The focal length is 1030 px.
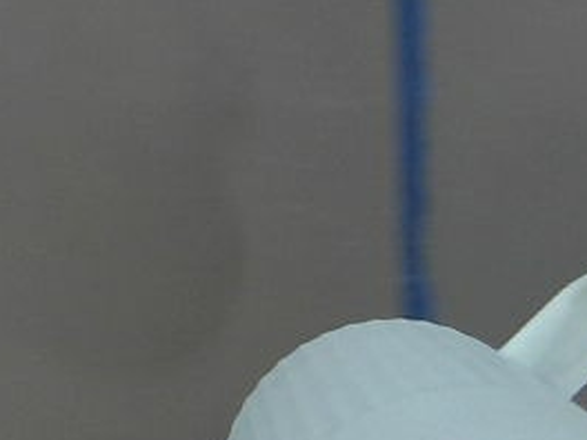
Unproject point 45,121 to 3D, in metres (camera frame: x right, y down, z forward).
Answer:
(-0.071, -0.028, 0.290)

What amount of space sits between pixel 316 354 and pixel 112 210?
0.11 m

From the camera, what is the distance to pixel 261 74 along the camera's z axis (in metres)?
0.29

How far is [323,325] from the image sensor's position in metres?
0.30

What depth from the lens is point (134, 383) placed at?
0.30 m

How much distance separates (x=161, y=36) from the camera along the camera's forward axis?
0.29 metres

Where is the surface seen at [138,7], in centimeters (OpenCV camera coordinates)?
(-4.4, -6.0, 28.8)

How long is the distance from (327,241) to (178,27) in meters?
0.07

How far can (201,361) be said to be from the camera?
0.980 ft

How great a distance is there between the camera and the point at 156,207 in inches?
11.56

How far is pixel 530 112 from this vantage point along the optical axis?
0.979ft

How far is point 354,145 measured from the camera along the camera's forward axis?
0.30 m

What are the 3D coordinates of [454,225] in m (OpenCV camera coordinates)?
(0.045, 0.001, 0.300)

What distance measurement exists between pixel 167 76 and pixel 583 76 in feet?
0.38

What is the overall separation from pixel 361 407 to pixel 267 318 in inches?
5.04

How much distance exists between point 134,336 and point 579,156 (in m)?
0.14

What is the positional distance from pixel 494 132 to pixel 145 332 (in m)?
0.11

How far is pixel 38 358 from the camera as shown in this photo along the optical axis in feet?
0.97
